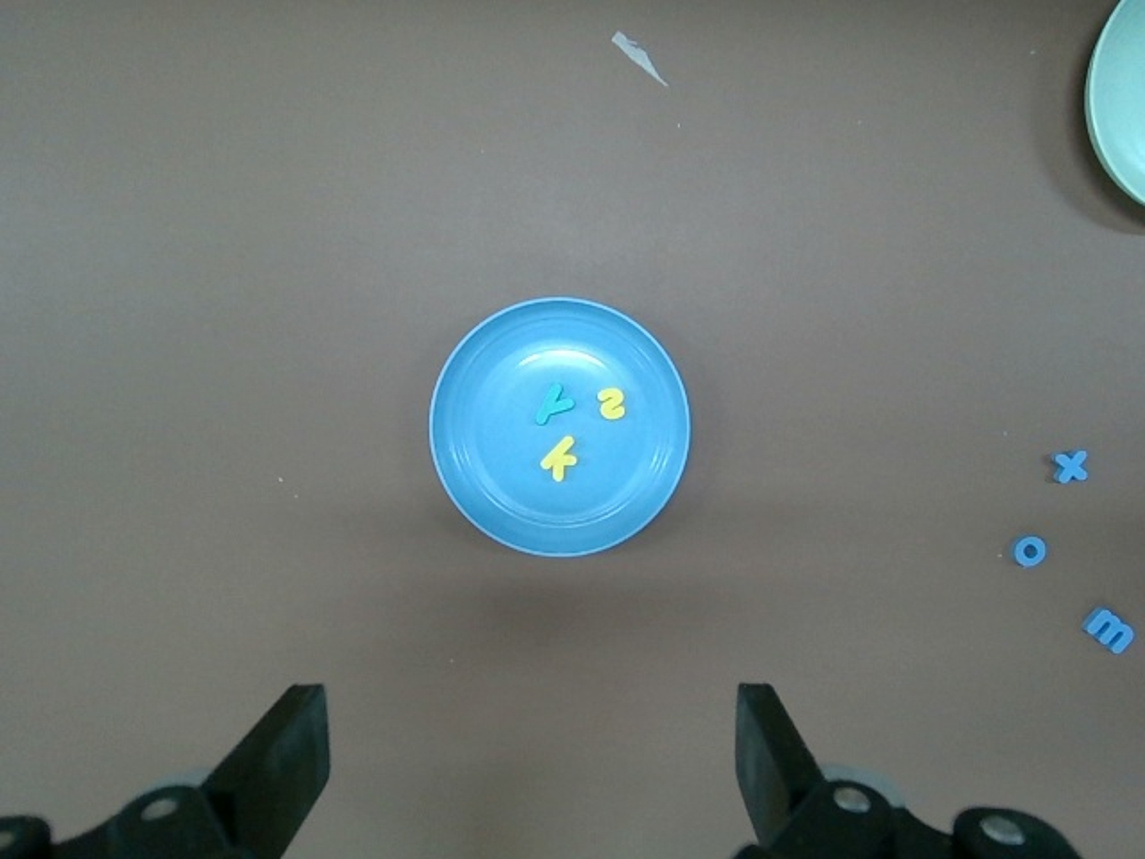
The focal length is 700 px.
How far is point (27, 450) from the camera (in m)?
0.554
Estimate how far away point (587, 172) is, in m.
0.527
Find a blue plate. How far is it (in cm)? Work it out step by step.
Location: (559, 410)
Edge pixels: (430, 426), (689, 426)
Size in pixels = 689 - 430 = 259 px
Actual size ≈ 19.6 cm
Distance = focal length * actual size / size in pixels = 700 * 19.6 / 259 = 53.0 cm
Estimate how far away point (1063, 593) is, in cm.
56.3
